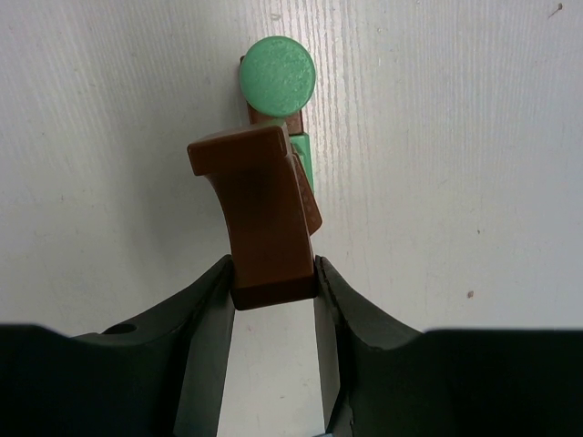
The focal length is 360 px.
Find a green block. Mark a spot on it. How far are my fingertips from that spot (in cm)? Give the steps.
Where the fingertips would meet: pixel (276, 263), depth ≈ 14.9 cm
Green block: pixel (278, 70), depth ≈ 13.4 cm
Ahead = object depth - fingertip depth = 13.4 - 14.9 = -1.5 cm
Right of the fingertips ≈ 0.1 cm
Down from the fingertips ≈ -7.5 cm
Straight-line distance = √(ahead² + right² + down²) = √((-1.5)² + 0.1² + (-7.5)²) = 7.6 cm
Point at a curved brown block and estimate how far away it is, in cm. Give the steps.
Location: (251, 172)
Opposite edges: (237, 129), (289, 300)
Size in the image = √((289 - 237)² + (300 - 129)²) = 179 px
True size ≈ 6.2 cm
Distance from the camera = focal length · true size / size in the image = 360 · 6.2 / 179 = 12.5 cm
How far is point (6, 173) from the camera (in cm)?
22.1
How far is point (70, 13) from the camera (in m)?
0.195
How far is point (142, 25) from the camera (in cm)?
20.1
